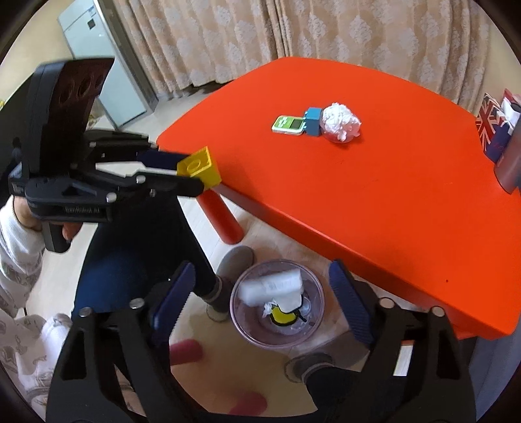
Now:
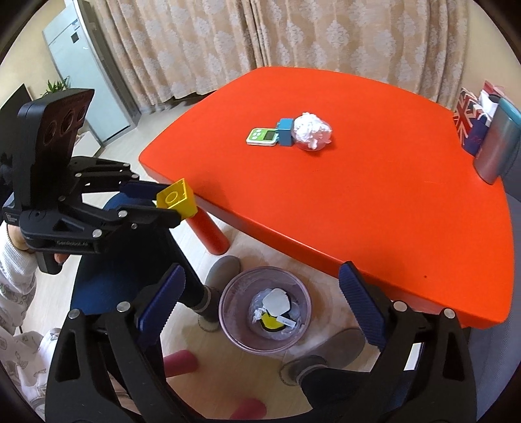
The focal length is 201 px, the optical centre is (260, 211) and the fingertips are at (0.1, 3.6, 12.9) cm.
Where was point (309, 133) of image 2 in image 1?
[339, 124]
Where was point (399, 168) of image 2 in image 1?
[423, 167]
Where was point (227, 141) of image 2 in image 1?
[251, 127]
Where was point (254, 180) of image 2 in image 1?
[278, 168]
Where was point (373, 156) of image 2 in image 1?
[400, 153]
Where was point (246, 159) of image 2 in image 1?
[270, 146]
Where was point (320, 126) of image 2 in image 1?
[350, 117]
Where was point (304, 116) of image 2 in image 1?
[334, 106]
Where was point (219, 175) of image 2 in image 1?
[241, 159]
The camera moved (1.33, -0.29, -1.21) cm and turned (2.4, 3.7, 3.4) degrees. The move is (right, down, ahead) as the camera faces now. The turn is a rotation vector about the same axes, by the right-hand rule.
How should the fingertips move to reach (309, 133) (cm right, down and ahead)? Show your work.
Match in image 1: (339, 124)
Lens distortion: too large to triangulate
Estimated depth ~ 23.4 cm
Right of the camera ~ 6.2 cm
Down from the camera ~ -9.8 cm
Offset = (right, down, depth) - fingertips = (6.2, -9.8, 23.4) - (0.1, 3.6, 12.9) = (6.1, -13.4, 10.5) cm
Between the fingers? no
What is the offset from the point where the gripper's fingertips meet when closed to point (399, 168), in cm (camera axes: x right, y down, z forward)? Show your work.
Match in image 1: (423, 167)
Lens distortion: too large to triangulate
Estimated depth ~ 23.1 cm
Right of the camera ~ 19.7 cm
Down from the camera ~ -6.1 cm
Offset = (right, down, depth) - fingertips = (19.7, -6.1, 23.1) - (0.1, 3.6, 12.9) = (19.6, -9.7, 10.2) cm
Between the fingers? no
